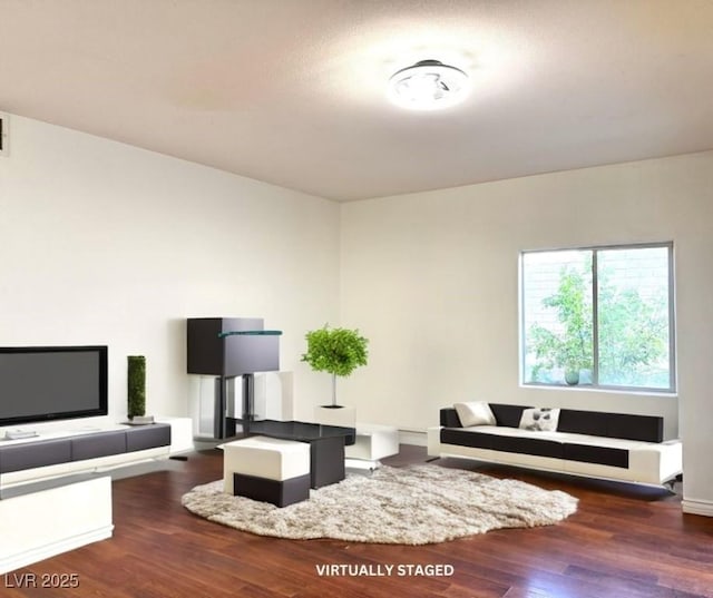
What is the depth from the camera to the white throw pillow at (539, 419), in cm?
629.7
